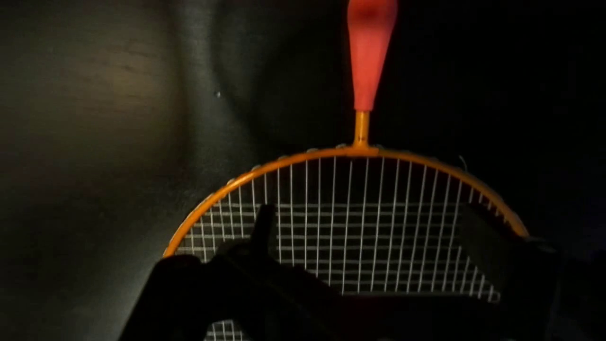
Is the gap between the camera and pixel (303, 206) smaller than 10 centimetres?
No
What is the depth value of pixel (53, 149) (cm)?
22.5 centimetres
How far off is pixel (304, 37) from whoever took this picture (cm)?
20.4 centimetres
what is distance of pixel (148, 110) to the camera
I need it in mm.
217 millimetres
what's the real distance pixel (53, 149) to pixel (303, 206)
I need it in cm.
16.7 centimetres
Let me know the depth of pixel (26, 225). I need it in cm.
24.3 centimetres
